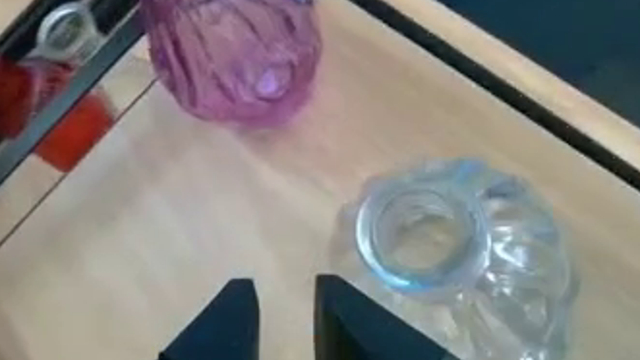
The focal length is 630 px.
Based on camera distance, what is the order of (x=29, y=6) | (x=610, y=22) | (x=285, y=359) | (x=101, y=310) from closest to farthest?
(x=285, y=359)
(x=101, y=310)
(x=29, y=6)
(x=610, y=22)

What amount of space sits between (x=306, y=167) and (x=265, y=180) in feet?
0.054

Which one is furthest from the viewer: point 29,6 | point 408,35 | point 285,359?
point 29,6

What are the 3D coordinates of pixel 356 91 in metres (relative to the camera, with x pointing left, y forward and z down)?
(-0.013, 0.243, -0.033)

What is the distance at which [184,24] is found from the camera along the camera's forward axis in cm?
19.3

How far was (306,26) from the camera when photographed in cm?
21.0

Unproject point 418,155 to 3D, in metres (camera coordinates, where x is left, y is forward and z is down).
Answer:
(-0.033, 0.227, -0.008)

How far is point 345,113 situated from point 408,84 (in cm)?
2.5

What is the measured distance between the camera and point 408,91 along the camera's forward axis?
0.778 feet

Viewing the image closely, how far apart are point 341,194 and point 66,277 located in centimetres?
11.9

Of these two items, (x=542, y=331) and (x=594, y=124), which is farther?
(x=594, y=124)

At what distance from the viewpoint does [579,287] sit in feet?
0.648

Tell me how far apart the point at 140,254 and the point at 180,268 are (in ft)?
0.066

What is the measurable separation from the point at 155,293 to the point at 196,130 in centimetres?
6.9

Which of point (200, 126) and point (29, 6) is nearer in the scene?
point (200, 126)

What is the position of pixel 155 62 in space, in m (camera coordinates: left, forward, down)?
(0.056, 0.207, -0.039)

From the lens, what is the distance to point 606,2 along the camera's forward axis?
4.251 ft

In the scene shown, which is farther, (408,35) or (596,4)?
(596,4)

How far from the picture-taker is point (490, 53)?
1.292ft

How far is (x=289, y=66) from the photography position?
20.8 centimetres

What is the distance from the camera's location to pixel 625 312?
0.192 m

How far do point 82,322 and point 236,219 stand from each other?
76 millimetres

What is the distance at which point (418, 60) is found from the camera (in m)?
0.241
